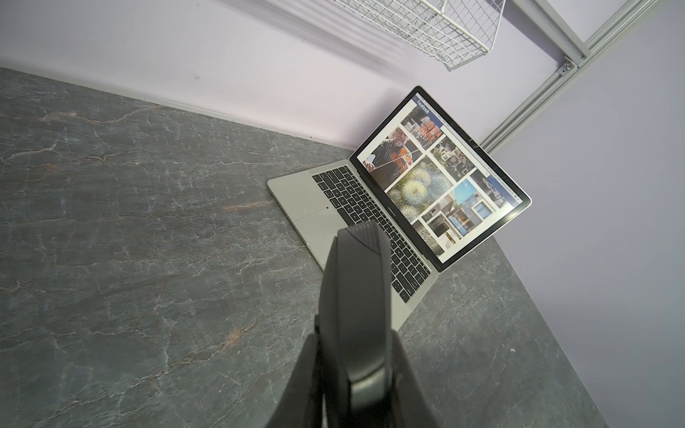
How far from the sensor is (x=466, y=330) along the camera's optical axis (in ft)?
1.47

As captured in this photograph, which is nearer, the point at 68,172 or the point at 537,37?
the point at 68,172

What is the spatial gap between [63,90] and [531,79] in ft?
3.14

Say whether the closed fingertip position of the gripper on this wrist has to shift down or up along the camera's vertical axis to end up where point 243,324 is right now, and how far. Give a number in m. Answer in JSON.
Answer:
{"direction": "down", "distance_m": 0.076}

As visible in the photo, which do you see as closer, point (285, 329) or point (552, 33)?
point (285, 329)

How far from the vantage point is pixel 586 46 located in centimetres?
55.7

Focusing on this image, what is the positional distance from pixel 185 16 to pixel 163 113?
0.14 meters

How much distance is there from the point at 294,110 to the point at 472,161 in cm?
37.9

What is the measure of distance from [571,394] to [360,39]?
78.2 centimetres

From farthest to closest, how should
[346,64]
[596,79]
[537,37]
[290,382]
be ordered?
[596,79]
[537,37]
[346,64]
[290,382]

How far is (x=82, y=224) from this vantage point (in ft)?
0.88

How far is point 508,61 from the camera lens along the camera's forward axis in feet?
1.88

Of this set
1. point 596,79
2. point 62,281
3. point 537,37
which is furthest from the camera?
point 596,79

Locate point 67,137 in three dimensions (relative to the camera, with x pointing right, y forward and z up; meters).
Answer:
(-0.359, 0.311, 0.089)

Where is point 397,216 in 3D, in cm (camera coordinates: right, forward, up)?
(11.1, 51.2, -1.0)

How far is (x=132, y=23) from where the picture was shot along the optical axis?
14.10 inches

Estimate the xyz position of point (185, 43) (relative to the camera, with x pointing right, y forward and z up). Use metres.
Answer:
(-0.261, 0.393, 0.256)

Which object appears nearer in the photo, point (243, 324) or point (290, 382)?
point (290, 382)

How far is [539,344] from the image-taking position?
1.733ft

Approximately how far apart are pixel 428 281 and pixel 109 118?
0.57m

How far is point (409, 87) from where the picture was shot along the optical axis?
1.842 ft

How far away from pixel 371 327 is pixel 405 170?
0.47 m

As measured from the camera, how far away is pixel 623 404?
1.608 feet

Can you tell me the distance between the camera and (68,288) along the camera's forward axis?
0.23 metres

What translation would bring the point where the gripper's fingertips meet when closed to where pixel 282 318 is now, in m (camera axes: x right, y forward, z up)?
(-0.081, 0.215, -0.079)

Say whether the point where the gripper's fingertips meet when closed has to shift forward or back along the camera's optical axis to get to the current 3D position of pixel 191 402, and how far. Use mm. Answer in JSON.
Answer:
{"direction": "forward", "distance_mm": 135}

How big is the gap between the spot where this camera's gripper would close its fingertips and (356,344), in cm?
3.8
